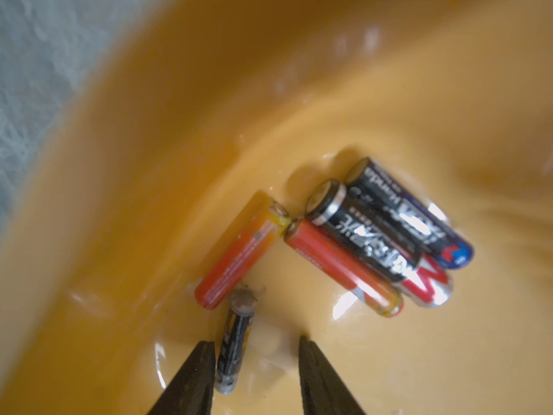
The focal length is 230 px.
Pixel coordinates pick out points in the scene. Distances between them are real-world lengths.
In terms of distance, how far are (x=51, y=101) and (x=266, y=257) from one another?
3.26 inches

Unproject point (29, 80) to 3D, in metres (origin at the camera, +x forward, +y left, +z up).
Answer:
(0.066, 0.075, 0.036)

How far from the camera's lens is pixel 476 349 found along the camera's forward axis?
0.090 metres

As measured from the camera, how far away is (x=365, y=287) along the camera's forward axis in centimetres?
7.9

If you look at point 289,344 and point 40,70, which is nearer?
point 40,70

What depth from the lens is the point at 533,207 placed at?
0.073 m

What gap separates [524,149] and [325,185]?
2.10 inches

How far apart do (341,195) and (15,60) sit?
104 millimetres

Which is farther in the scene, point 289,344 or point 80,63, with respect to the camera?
point 289,344

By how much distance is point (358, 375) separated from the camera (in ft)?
0.315

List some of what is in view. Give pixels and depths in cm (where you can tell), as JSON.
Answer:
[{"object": "yellow tray", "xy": [150, 143]}, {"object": "small black battery", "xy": [235, 344], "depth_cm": 8.5}]

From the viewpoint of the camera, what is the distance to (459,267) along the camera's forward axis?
0.255ft

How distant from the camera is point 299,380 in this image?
0.321 ft

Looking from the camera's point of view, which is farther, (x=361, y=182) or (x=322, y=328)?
(x=322, y=328)

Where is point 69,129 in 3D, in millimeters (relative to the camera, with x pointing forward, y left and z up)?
(71, 67, 24)

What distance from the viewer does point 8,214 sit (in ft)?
0.262

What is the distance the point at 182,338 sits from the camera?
3.64 inches

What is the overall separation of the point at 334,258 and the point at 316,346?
3.4 cm
